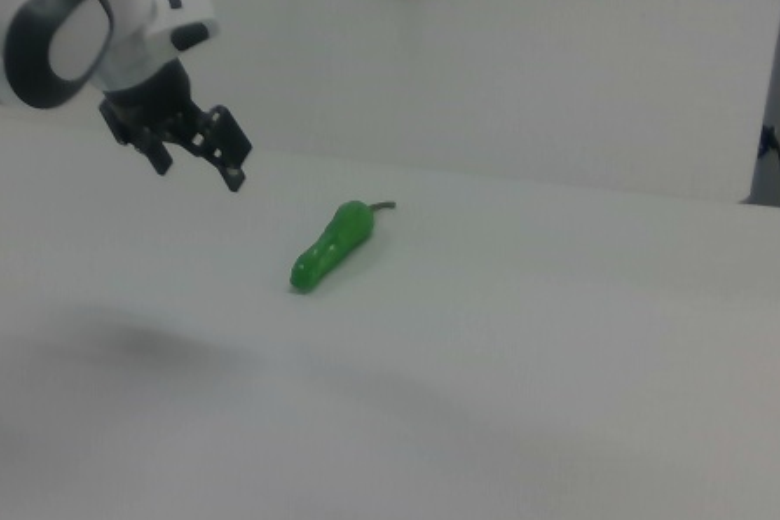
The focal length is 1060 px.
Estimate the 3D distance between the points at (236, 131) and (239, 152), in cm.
2.2
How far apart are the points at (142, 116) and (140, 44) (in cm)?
8.0
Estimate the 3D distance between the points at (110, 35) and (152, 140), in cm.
20.5
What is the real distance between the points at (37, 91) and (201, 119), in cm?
20.0
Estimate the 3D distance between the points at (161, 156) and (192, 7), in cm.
21.3
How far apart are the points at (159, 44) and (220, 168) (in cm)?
15.3
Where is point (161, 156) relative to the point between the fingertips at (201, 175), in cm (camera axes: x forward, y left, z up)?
1.2, 4.1, 2.0
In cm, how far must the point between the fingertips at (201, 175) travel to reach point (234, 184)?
5.0
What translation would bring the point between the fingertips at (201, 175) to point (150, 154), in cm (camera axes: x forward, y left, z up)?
-0.2, 5.0, 2.1
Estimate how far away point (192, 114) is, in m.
0.965
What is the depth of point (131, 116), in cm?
94.3
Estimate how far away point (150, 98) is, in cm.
92.7
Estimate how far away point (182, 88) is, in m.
0.948
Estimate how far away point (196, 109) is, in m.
0.965
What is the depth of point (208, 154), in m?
0.986
